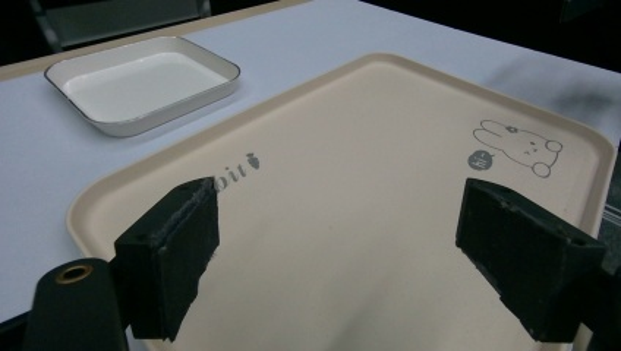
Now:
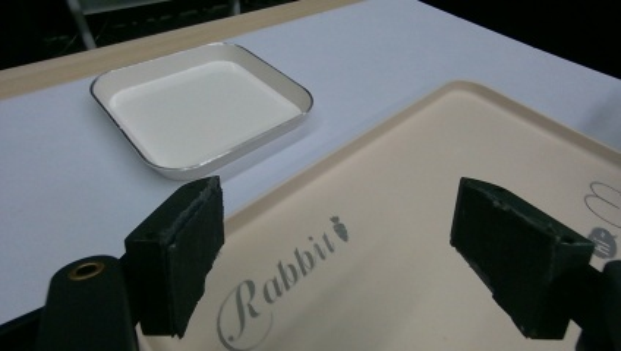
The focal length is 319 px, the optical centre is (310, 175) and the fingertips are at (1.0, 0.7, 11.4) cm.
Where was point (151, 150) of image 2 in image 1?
[93, 111]
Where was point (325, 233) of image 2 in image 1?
[240, 164]
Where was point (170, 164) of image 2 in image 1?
[109, 120]
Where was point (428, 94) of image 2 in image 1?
[345, 63]
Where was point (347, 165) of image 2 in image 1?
[266, 118]
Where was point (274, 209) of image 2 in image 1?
[198, 150]
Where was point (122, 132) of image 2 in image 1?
[70, 101]
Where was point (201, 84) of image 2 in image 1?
[147, 69]
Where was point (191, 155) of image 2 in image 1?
[130, 117]
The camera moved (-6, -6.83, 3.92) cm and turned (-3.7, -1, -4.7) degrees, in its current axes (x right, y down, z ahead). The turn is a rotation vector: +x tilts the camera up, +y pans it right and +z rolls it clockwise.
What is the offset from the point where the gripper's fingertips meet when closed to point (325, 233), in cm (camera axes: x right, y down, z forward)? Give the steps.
Match in image 1: (240, 164)
Lens distortion: small
Corrected for the turn = (240, 164) rotated by (3.7, 1, 4.7) degrees = (247, 138)
Parallax in y = 138 - 233 = -95 px
Pixels from centre = 138 - 175 = -37 px
Depth = (focal length * move down - pixels from centre * move ahead) / parallax = (319 * (-6.83) - (-37) * 3.92) / (-95) = (-2178.77 - (-145.04)) / (-95) = -2033.73 / (-95) = 21.4 cm
Right of the camera = (x - centre x) * depth / focal length = (325 - 310) * 21.4 / 319 = 1.0 cm
Down from the camera = (y - centre y) * depth / focal length = (233 - 175) * 21.4 / 319 = 3.9 cm
From the fingertips = (right, down, depth) - fingertips = (1.0, 3.9, 21.4) - (1.0, 0.7, 11.4) = (0.0, 3.2, 10.0) cm
Between the fingers? no
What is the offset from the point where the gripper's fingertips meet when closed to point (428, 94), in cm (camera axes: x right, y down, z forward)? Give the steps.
Match in image 1: (345, 63)
Lens distortion: small
Corrected for the turn = (345, 63) rotated by (3.7, 1, 4.7) degrees = (362, 43)
Parallax in x = 362 - 428 = -66 px
Pixels from centre = 362 - 310 = 52 px
Depth = (focal length * move right - pixels from centre * move ahead) / parallax = (319 * (-6) - 52 * 3.92) / (-66) = (-1914 - 203.84) / (-66) = -2117.84 / (-66) = 32.1 cm
Right of the camera = (x - centre x) * depth / focal length = (428 - 310) * 32.1 / 319 = 11.9 cm
Down from the camera = (y - centre y) * depth / focal length = (94 - 175) * 32.1 / 319 = -8.2 cm
From the fingertips = (right, down, depth) - fingertips = (11.9, -8.2, 32.1) - (1.0, 0.7, 11.4) = (10.9, -8.9, 20.7) cm
Between the fingers? no
